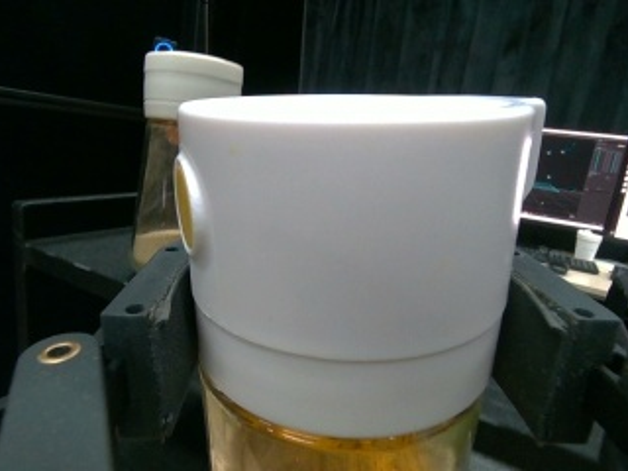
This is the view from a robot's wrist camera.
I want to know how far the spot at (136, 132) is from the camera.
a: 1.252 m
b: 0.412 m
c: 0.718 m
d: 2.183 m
a
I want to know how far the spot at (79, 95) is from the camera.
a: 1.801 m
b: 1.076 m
b
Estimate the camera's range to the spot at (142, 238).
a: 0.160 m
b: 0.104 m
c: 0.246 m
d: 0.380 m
c
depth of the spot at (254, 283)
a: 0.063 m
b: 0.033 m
a
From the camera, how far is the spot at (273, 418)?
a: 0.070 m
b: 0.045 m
a
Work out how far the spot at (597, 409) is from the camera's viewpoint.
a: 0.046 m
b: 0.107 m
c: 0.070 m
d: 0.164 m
c
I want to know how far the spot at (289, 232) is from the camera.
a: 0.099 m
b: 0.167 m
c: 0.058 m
c
